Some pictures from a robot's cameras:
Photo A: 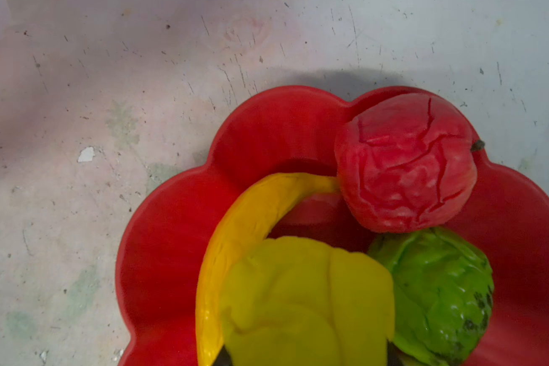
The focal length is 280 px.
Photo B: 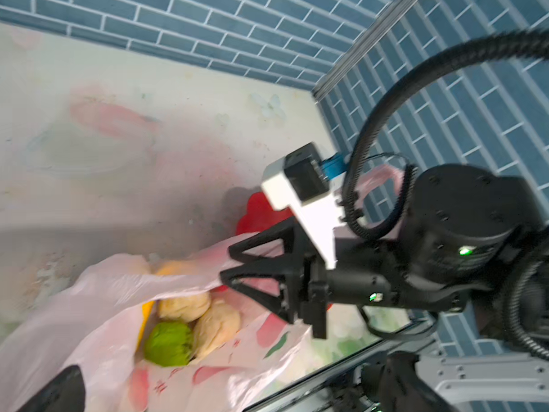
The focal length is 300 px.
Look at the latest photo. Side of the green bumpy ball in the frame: left.
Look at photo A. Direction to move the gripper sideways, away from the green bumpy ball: left.
